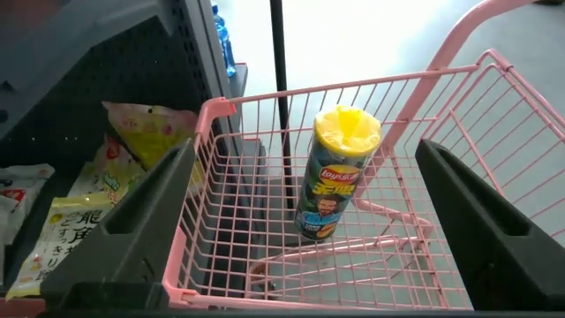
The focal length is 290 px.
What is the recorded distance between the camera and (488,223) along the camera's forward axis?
0.08 metres

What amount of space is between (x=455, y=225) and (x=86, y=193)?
654 millimetres

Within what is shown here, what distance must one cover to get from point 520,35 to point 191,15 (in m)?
2.81

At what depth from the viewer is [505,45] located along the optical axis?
2154 millimetres

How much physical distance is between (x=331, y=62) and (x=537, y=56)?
148.5 centimetres

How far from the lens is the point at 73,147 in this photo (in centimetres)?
60.9

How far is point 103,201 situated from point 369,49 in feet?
6.75

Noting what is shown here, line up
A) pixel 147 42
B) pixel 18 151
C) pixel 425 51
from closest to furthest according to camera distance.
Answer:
pixel 147 42 < pixel 18 151 < pixel 425 51

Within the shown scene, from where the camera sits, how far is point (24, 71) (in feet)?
0.58

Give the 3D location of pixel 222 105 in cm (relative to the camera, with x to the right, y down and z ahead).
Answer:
(-9.6, -8.4, 45.8)

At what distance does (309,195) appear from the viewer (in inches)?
14.30

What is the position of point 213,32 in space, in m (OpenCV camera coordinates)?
(-0.125, -0.227, 0.517)

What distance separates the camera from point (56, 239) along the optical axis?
49.8 centimetres

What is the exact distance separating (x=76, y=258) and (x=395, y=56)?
231.1cm

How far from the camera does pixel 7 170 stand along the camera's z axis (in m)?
0.60

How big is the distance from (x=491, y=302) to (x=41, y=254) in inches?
24.86

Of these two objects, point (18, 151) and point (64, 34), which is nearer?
point (64, 34)

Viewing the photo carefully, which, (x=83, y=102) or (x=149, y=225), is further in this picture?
(x=83, y=102)

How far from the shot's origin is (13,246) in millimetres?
517

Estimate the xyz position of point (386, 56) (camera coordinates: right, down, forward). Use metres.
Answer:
(0.746, -0.729, 2.065)

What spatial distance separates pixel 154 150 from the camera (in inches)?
20.29

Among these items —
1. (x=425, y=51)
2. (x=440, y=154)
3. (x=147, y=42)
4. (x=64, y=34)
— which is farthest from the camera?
(x=425, y=51)
